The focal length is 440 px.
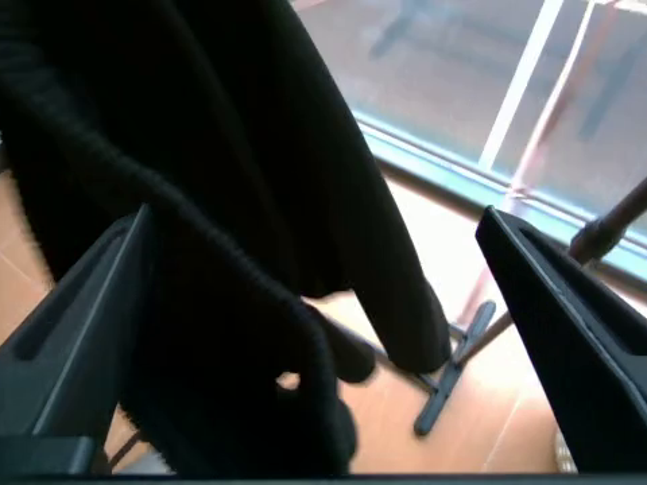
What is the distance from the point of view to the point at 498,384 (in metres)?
1.144

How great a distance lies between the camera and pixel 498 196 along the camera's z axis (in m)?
1.305

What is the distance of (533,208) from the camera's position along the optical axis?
1.282 m

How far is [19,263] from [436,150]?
1.438 metres

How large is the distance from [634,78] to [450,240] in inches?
22.67

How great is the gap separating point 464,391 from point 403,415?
16.8cm

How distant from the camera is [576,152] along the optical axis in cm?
109.7

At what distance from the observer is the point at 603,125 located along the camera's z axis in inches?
39.11

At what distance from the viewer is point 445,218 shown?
4.389 ft

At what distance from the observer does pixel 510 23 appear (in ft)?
2.992

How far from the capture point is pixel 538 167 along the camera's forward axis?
121.1 centimetres

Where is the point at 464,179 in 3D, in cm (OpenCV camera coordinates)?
(41.7, -18.7, 133.6)

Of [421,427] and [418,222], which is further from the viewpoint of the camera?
[418,222]

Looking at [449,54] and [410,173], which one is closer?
[449,54]

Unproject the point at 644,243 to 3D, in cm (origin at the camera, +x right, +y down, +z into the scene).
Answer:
(83.8, 0.2, 120.2)

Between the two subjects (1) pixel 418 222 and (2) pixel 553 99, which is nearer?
(2) pixel 553 99

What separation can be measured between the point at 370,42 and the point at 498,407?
99.4cm

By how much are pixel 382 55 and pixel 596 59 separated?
497mm

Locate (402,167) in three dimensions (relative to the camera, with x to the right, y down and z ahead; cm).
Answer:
(24.0, -23.1, 136.6)

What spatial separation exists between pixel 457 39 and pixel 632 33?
1.074 feet

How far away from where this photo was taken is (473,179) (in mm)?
1335
